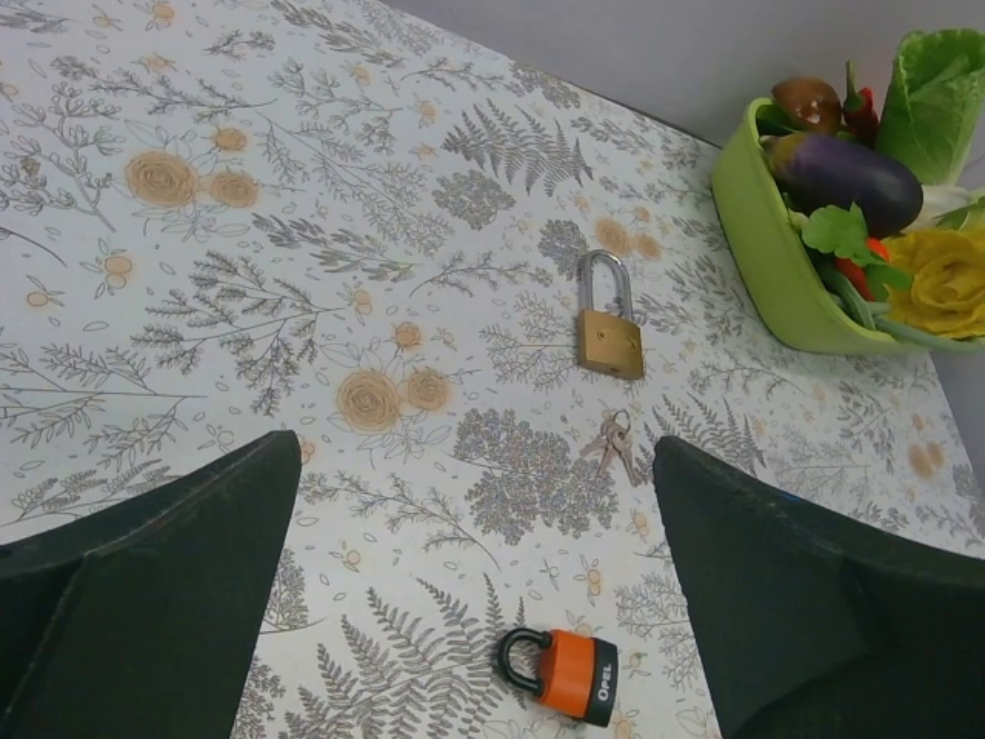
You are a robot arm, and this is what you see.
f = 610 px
The vertical direction in the picture that takes the orange padlock near (576, 678) to the brass padlock near (610, 347) is up.
Carrying the orange padlock near (576, 678) to the green tray near (794, 307) means a horizontal move to the right in the frame.
Left/right direction to push the green tray near (794, 307) to the brass padlock near (610, 347): left.
Sliding the orange padlock near (576, 678) over to the green tray near (794, 307) would move it in the image in this vertical direction: up.
toward the green tray near (794, 307), the camera-relative depth direction for the orange padlock near (576, 678): farther
